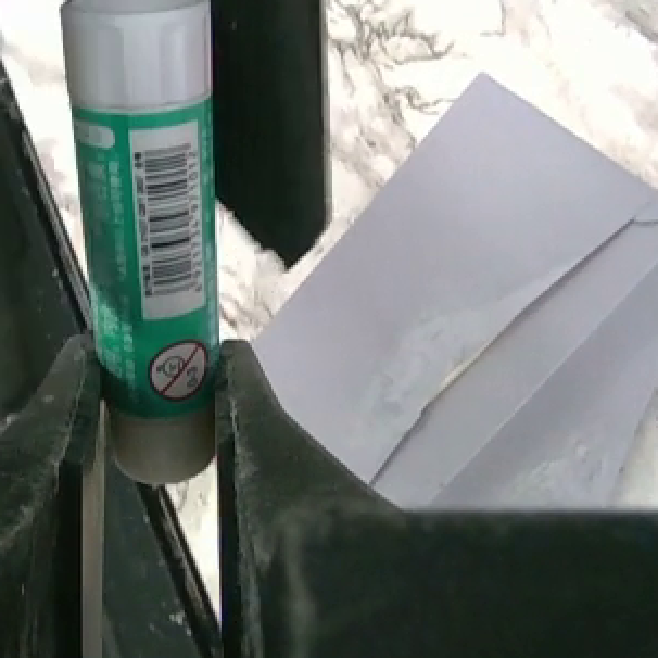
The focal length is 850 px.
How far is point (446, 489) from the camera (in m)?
0.352
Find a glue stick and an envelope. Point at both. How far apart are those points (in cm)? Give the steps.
Glue stick: pixel (137, 44), depth ≈ 10.4 cm
Envelope: pixel (474, 348), depth ≈ 35.7 cm
Offset across the image ≈ 13.8 cm
Depth offset = 35.7 - 10.4 = 25.3 cm
Straight-line distance = √(offset across the image² + depth offset²) = √(13.8² + 25.3²) = 28.8 cm
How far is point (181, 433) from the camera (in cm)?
13.0
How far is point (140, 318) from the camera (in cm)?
12.0
